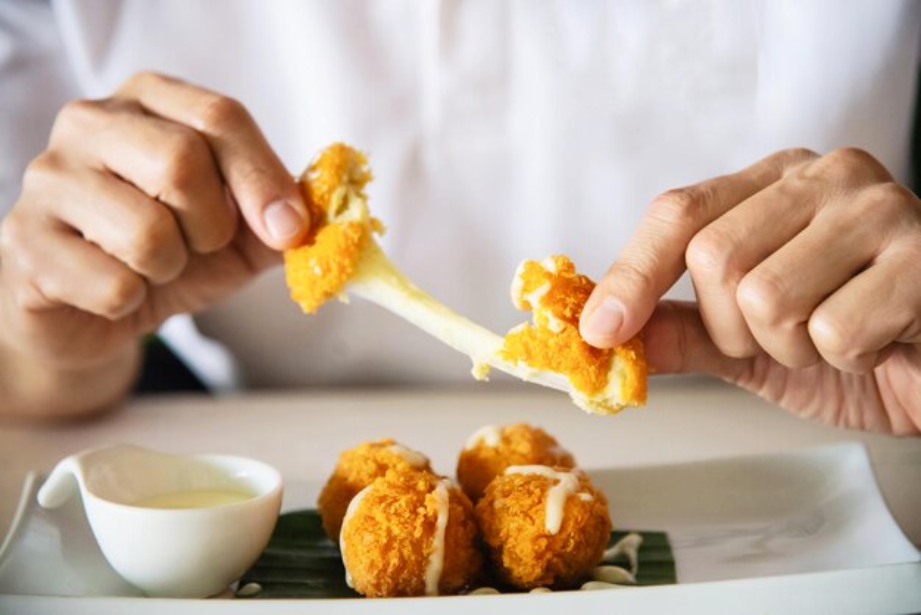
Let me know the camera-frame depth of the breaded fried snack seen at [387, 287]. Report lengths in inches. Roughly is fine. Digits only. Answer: 18
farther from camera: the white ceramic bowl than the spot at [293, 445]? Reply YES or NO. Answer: NO.
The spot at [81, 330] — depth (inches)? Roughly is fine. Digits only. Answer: 22
